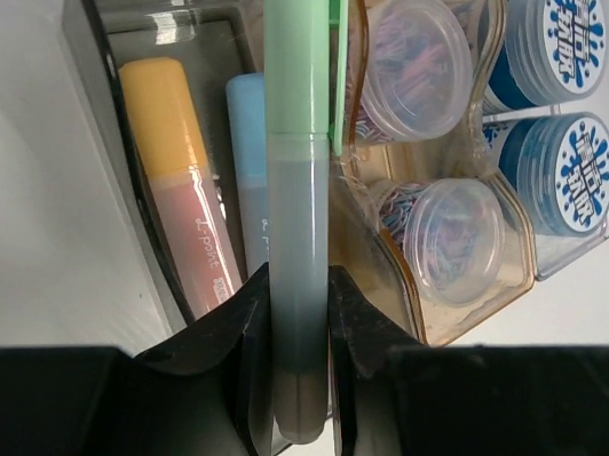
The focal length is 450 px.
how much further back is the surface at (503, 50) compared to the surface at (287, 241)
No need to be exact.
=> 10cm
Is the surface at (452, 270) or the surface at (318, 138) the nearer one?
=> the surface at (318, 138)
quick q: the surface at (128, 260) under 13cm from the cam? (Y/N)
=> N
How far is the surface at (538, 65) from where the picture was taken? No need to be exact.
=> 19cm
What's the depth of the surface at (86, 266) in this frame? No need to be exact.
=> 17cm
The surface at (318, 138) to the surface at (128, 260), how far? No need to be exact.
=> 11cm
